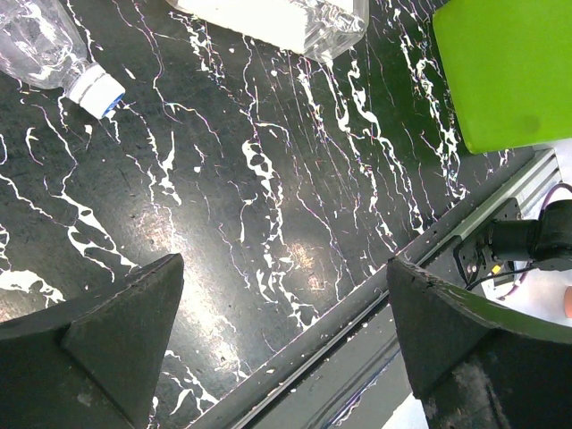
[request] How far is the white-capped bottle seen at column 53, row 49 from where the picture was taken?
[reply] 9 inches
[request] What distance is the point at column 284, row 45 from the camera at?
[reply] 14 inches
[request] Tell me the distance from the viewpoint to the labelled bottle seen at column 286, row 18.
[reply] 12 inches
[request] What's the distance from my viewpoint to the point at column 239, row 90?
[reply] 13 inches
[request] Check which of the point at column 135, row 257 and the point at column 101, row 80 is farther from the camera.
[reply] the point at column 135, row 257
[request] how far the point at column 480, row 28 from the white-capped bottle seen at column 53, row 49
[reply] 20 inches
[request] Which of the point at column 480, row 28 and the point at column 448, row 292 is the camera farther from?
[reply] the point at column 480, row 28
